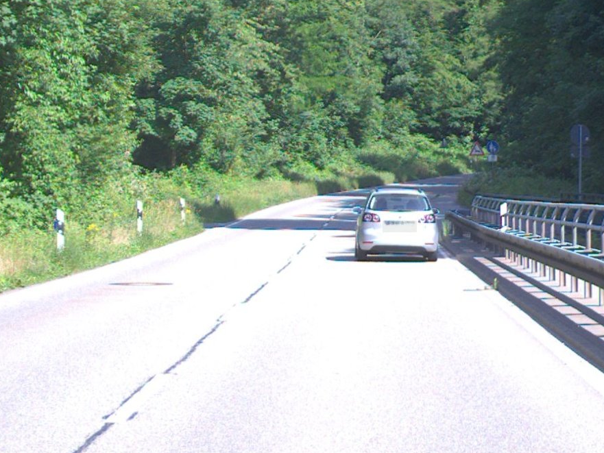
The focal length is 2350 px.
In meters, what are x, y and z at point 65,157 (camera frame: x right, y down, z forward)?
(-4.89, -1.41, 48.83)

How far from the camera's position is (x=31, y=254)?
127 feet

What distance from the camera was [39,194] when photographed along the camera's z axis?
45.2 meters

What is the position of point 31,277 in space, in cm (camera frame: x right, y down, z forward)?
(-415, 78, 3634)

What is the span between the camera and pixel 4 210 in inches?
1518

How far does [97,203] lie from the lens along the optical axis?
52.5 m

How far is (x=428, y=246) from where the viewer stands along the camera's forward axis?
160 feet

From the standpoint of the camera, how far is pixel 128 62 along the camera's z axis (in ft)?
196

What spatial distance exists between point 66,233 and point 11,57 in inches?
193

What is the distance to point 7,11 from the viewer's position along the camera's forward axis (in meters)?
43.4

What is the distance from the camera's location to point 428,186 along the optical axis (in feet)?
162

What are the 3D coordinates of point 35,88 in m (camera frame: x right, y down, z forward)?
(-5.32, -2.74, 47.22)

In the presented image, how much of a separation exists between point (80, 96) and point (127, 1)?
15.0ft

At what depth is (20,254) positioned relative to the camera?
37954mm
